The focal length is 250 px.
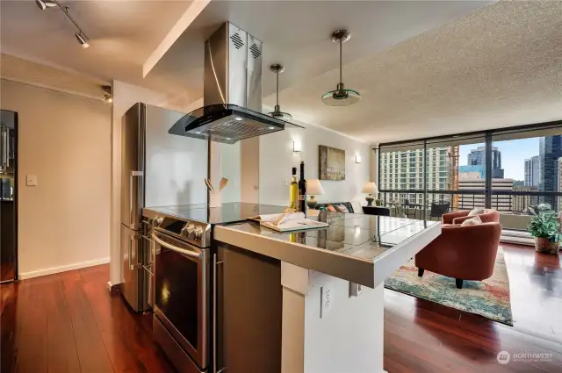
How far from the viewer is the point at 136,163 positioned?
6.98 ft

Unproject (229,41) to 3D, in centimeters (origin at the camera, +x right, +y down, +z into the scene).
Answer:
(-33, -94, 160)

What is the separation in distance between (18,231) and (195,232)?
2956 mm

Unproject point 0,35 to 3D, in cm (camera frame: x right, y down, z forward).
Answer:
(-212, -114, 187)

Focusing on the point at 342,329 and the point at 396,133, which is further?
the point at 396,133

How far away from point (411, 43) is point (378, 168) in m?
5.25

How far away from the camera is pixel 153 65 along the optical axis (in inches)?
85.9

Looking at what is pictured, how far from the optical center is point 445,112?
13.6ft

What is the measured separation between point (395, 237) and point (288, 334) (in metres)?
0.56

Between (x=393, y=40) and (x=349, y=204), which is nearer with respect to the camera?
(x=393, y=40)

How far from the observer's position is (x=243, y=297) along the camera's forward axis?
113 cm

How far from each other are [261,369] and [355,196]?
5688mm

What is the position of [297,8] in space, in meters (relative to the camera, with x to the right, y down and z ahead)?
(0.09, -1.03, 1.43)

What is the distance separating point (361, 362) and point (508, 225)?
5924mm

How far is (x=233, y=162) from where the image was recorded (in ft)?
10.4

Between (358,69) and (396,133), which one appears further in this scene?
(396,133)

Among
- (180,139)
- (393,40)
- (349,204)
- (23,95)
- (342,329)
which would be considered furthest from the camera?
(349,204)

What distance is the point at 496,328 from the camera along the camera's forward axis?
78.1 inches

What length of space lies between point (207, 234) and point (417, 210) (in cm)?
642

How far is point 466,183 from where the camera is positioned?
5652 mm

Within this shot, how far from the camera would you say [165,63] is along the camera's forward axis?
6.97 ft

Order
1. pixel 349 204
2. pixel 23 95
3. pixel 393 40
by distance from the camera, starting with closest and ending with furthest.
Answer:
pixel 393 40
pixel 23 95
pixel 349 204

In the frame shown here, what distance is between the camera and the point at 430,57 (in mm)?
2375
